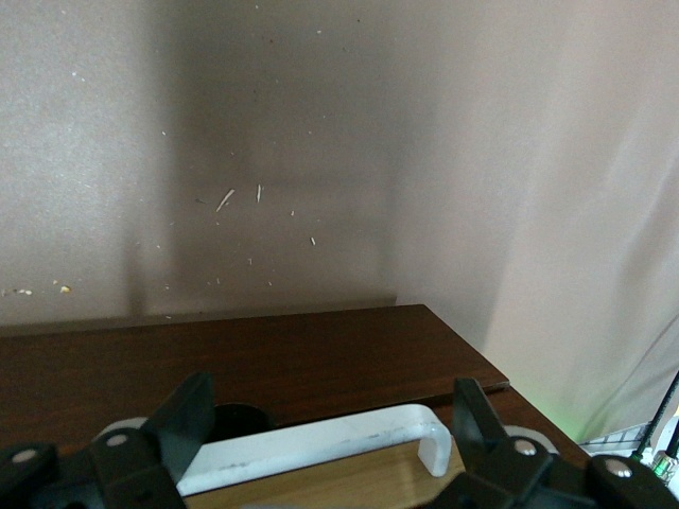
Prompt: How far into the scene is the white handle seen at (x=319, y=446), counting from the camera?
[A] 8 inches
[B] 6 inches
Response: B

Prompt: Looking at this photo, is the spot at pixel (x=336, y=223) or the spot at pixel (x=465, y=244) farther from where the picture was taken?
[A] the spot at pixel (x=465, y=244)
[B] the spot at pixel (x=336, y=223)
Response: A

Prompt: Range to the spot at pixel (x=349, y=155)?
[A] 11 inches
[B] 22 inches
[C] 5 inches
[D] 2 inches
Response: A

